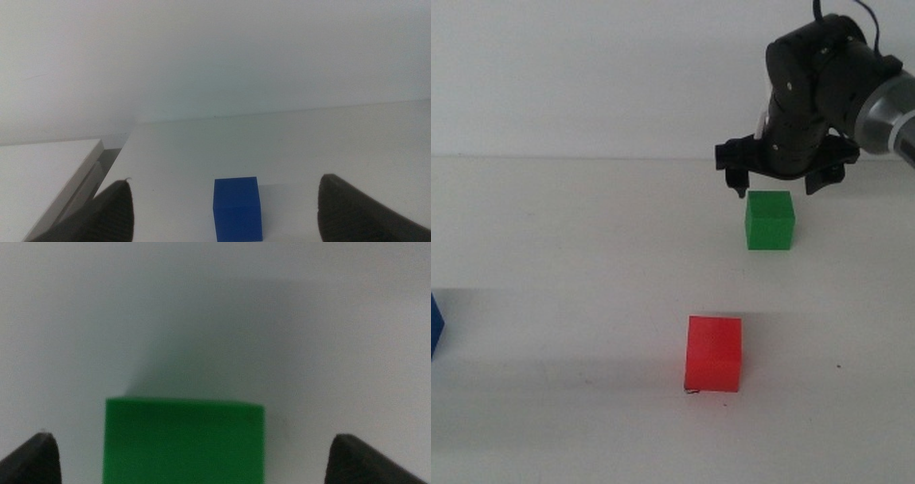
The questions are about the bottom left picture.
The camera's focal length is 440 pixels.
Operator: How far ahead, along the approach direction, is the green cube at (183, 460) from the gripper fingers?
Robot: 0.019m.
